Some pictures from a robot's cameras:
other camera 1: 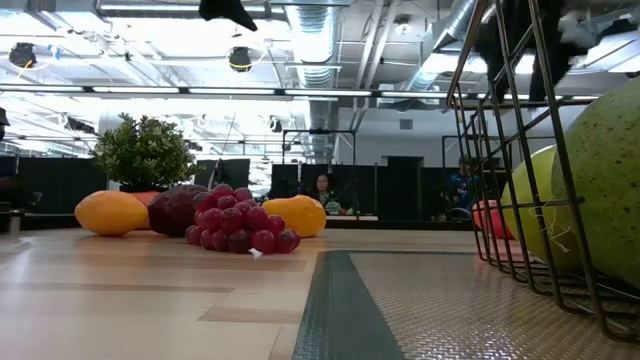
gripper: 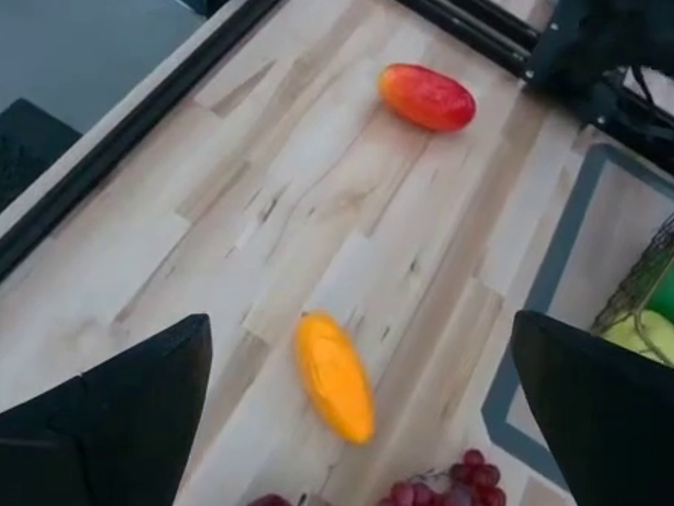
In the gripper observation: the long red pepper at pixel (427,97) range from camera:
0.54 meters
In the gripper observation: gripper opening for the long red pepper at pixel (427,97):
0.06 meters
